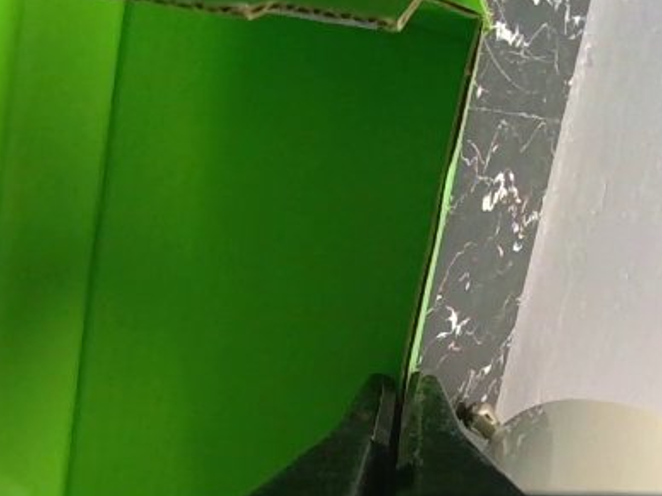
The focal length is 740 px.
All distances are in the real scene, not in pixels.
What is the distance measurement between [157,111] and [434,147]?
6.0 centimetres

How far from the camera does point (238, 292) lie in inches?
6.43

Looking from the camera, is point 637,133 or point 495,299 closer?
point 495,299

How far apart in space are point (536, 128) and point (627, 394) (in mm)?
277

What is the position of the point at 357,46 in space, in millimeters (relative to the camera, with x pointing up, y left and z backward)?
(40, -6, -150)

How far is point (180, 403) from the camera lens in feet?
0.56

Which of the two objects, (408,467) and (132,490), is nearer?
(408,467)

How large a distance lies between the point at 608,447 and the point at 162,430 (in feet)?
1.25

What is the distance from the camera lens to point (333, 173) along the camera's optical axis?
15.5 cm

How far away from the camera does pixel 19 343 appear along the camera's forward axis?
0.16 meters

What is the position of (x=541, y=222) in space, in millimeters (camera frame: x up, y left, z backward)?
(23, -191, -653)

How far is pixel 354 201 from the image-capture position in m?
0.15

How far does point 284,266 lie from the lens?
160 millimetres

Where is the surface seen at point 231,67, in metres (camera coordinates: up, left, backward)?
(0.037, 0.020, -0.159)

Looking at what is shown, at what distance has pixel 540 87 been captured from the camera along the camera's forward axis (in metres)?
0.52

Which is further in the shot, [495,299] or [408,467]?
[495,299]

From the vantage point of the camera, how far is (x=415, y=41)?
14.6cm

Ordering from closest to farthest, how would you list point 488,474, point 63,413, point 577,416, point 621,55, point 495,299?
point 488,474, point 63,413, point 577,416, point 495,299, point 621,55

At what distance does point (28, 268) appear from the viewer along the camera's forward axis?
15.8cm

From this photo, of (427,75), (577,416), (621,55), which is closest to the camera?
(427,75)

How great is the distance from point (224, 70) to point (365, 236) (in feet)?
0.15

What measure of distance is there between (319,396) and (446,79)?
7.1cm

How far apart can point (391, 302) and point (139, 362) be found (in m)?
0.06
